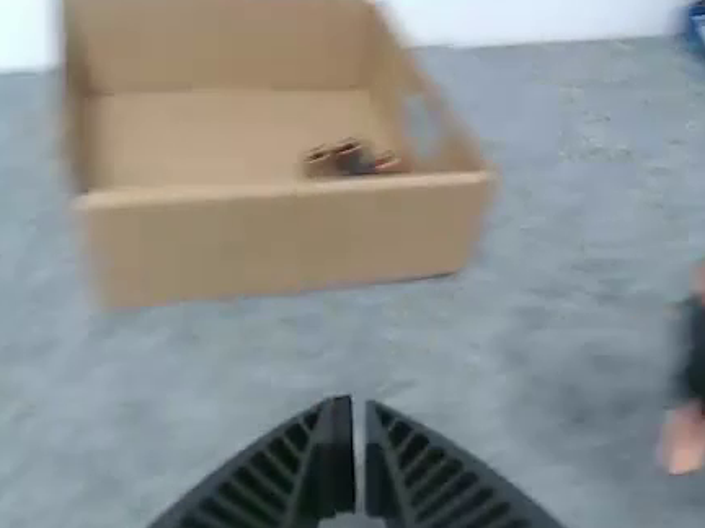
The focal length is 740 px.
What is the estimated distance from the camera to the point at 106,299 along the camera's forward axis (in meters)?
0.270

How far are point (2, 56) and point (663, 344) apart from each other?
0.385 metres

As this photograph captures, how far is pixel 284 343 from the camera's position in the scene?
27.9cm

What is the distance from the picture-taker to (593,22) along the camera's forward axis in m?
0.602

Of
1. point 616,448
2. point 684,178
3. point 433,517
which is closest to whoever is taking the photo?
point 433,517

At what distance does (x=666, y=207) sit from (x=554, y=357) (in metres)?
0.134

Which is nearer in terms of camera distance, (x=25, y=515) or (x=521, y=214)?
(x=25, y=515)

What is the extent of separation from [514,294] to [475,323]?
1.11 inches

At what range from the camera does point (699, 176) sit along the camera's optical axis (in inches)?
16.48

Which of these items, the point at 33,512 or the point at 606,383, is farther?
the point at 606,383

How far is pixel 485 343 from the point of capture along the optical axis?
0.308 meters

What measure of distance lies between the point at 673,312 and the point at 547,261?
0.224 feet

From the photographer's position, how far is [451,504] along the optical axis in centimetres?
9.4

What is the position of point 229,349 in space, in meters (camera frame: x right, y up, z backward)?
(-0.045, -0.031, -0.270)

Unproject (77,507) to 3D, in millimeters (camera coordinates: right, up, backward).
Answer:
(-83, -74, -226)

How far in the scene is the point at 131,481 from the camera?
0.234 m

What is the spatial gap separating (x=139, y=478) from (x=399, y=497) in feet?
0.526

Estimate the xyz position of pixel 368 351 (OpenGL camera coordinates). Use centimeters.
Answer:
(0.6, -3.4, -28.7)

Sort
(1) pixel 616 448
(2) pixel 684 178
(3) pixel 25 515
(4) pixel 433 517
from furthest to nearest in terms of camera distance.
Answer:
(2) pixel 684 178
(1) pixel 616 448
(3) pixel 25 515
(4) pixel 433 517

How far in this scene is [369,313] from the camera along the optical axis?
0.976 feet

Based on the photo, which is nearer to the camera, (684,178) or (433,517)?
(433,517)

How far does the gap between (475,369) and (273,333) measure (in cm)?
8.4

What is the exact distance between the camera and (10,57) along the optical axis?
0.433 m
